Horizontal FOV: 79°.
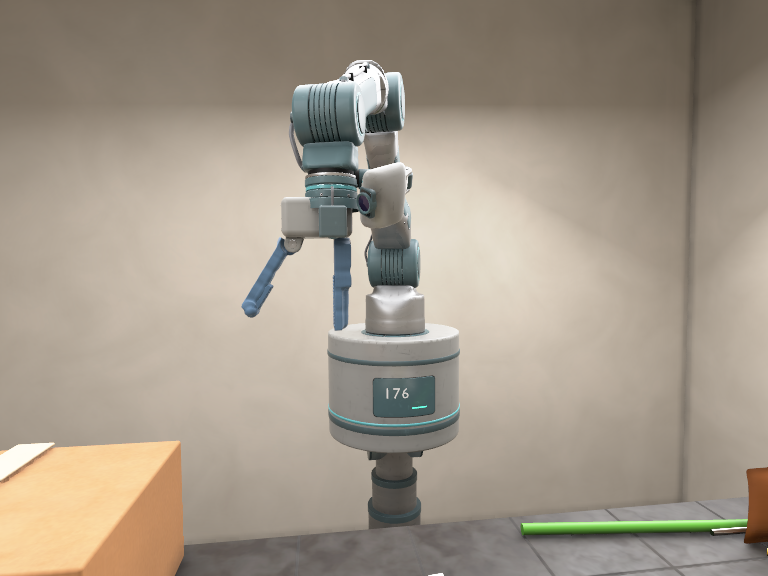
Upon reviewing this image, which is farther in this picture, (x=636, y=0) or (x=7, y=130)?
(x=636, y=0)

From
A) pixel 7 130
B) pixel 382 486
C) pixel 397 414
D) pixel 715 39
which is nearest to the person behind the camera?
pixel 397 414

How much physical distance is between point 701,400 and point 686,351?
231mm

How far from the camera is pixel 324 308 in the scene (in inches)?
78.64

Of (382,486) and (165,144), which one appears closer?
(382,486)

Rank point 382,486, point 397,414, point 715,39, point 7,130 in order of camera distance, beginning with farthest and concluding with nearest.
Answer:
1. point 715,39
2. point 7,130
3. point 382,486
4. point 397,414

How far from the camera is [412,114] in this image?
2.01 m

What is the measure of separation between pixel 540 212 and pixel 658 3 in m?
1.10

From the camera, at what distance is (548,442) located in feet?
7.13

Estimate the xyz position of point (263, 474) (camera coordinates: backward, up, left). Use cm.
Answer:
(-199.8, -79.5, 51.4)

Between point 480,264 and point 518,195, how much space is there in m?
0.35

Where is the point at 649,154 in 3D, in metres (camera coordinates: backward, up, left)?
(-2.168, 0.618, -1.229)

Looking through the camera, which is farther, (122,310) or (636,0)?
(636,0)

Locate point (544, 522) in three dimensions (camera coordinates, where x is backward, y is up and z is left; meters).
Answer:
(-0.797, -0.399, -0.273)

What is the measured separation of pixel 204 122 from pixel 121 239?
1.885 ft

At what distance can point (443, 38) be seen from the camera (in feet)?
6.59

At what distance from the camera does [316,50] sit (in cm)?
193.8

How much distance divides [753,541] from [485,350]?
138.3cm

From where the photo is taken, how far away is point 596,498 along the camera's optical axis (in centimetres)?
222.2

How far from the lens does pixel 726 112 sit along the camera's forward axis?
6.592 ft

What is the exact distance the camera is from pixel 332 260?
6.534 ft

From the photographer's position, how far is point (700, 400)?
7.115 ft

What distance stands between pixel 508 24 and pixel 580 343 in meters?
1.46
